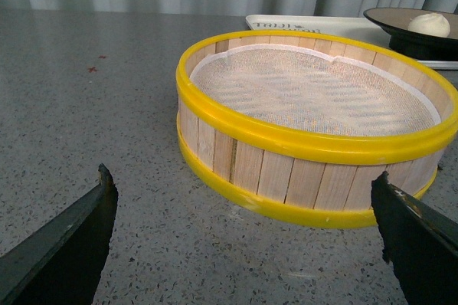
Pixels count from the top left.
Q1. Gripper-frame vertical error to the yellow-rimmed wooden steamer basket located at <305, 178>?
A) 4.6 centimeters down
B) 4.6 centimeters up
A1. A) 4.6 centimeters down

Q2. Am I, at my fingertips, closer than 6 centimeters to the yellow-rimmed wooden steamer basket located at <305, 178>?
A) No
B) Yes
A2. A) No

